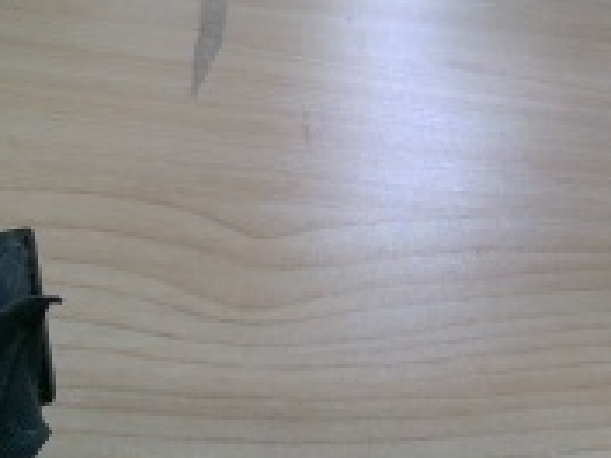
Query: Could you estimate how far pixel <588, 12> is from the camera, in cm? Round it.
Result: About 34cm
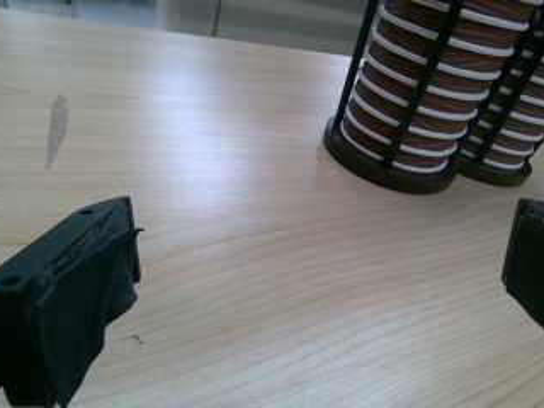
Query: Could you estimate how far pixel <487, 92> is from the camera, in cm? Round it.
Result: About 23cm
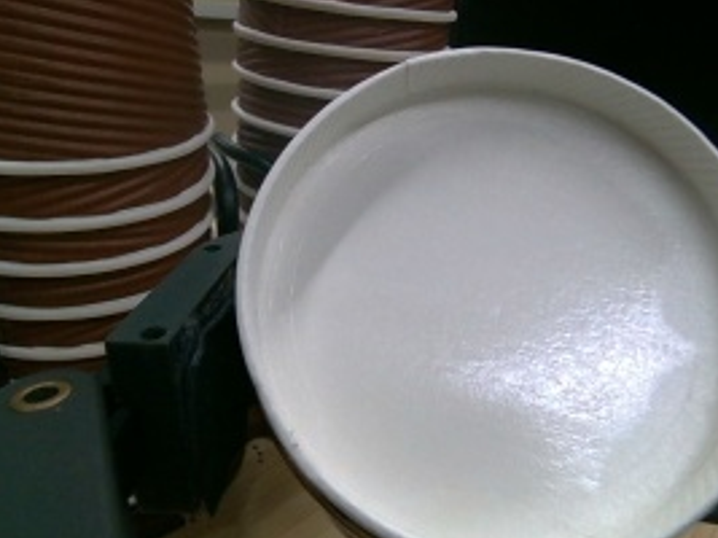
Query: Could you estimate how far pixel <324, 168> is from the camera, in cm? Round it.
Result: About 9cm
